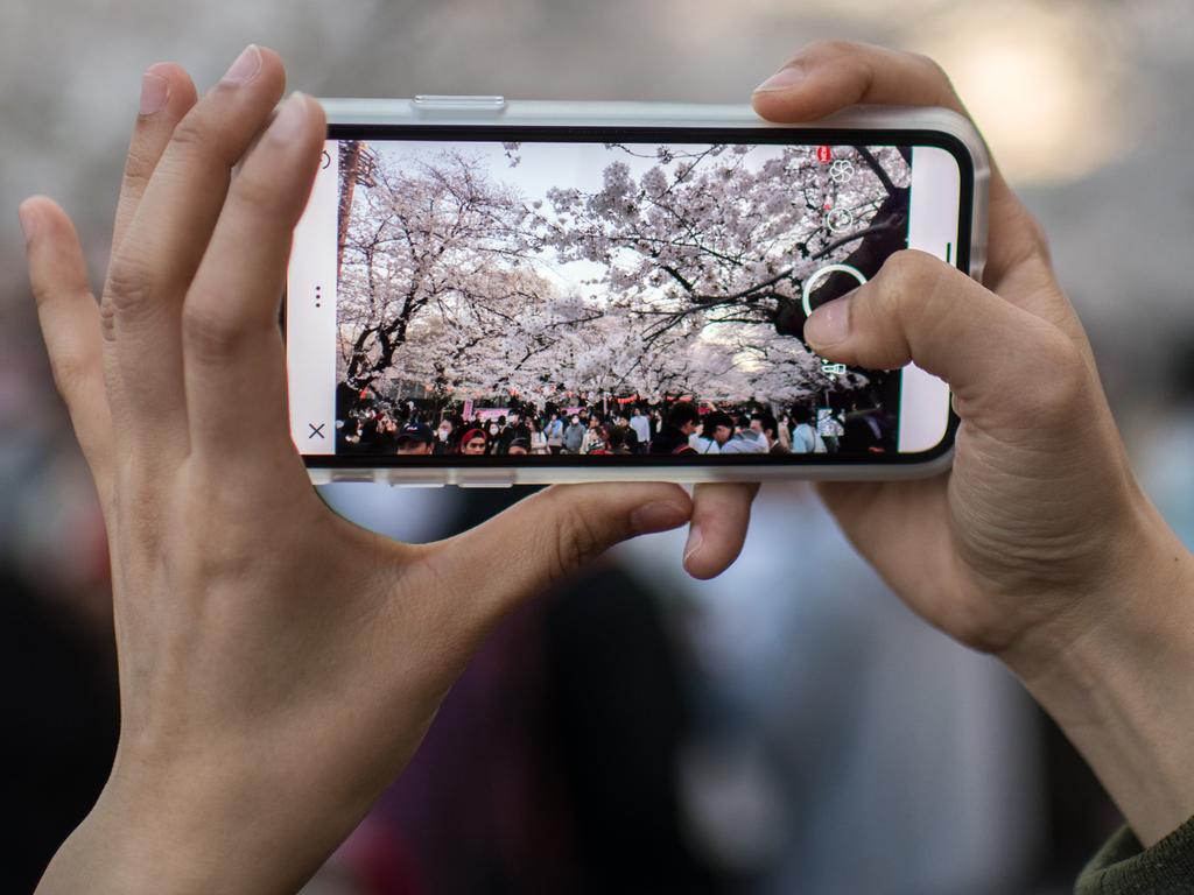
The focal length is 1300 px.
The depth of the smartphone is 26 cm.
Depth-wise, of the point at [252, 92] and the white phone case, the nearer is the point at [252, 92].
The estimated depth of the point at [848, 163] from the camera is 26 cm.
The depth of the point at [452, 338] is 26 cm.
